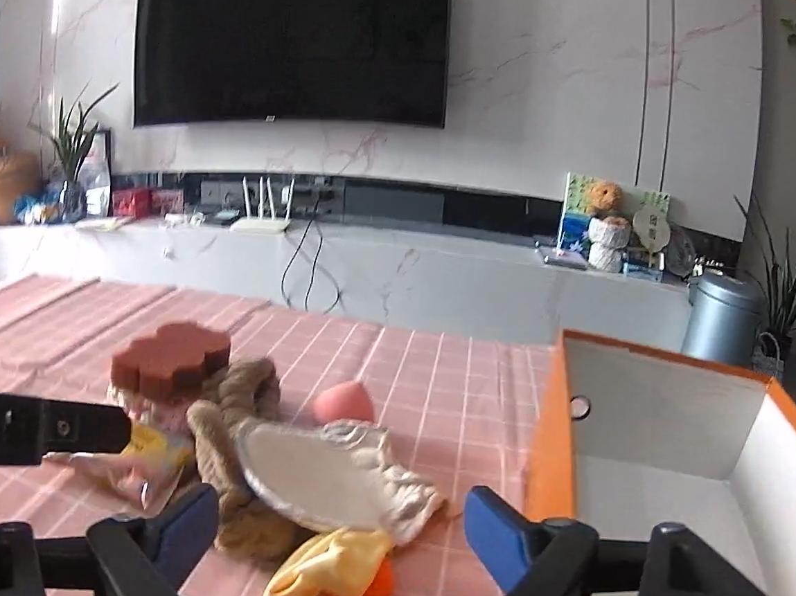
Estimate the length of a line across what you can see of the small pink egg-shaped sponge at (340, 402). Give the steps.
Physical size ≈ 5.0 cm
Opposite edges: (311, 403), (372, 401)
Apparent size = √((372 − 311)² + (403 − 401)²) = 61 px
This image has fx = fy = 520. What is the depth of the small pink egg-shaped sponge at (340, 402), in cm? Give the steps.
Distance = focal length × physical size / apparent size = 520 × 5.0 / 61 = 42.6 cm
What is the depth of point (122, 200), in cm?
198.4
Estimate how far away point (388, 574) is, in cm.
27.9
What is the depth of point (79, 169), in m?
1.944
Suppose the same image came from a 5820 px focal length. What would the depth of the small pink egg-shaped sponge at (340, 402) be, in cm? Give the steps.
Distance = focal length × physical size / apparent size = 5820 × 5.0 / 61 = 477.0 cm
